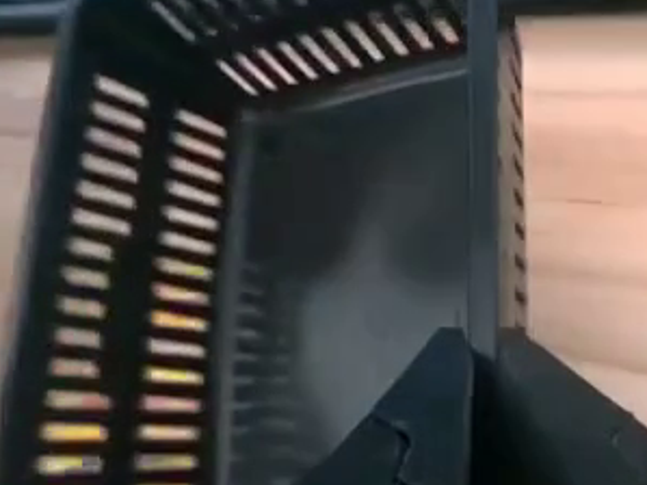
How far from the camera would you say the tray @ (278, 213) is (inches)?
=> Approximately 7 inches.
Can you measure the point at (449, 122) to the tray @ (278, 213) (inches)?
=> Approximately 2 inches.
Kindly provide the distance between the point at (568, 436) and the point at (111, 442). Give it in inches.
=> Approximately 5 inches.
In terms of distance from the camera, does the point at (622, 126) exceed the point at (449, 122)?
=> Yep.
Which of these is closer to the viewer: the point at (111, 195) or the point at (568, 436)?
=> The point at (568, 436).
